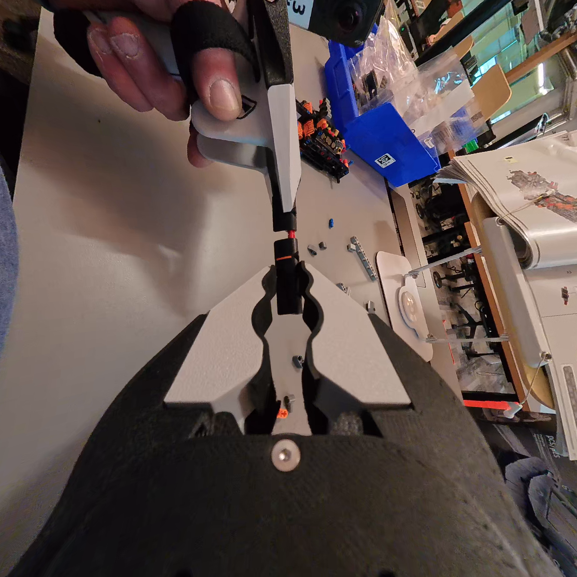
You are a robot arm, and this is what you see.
depth of pixel (428, 14)
[A] 188 centimeters
[B] 368 centimeters
[C] 720 centimeters
B
In terms of depth, which comes first from the camera: pixel (176, 50) or pixel (123, 478)?
[A] pixel (123, 478)
[B] pixel (176, 50)
A
Could you tell me how far apart pixel (123, 478) and pixel (120, 121) really are?
[A] 121 centimeters
[B] 25 centimeters
[C] 72 centimeters
[D] 42 centimeters
B
Estimate the distance between the camera and pixel (317, 387).
[A] 2 centimeters
[B] 5 centimeters
[C] 3 centimeters
[D] 7 centimeters
D
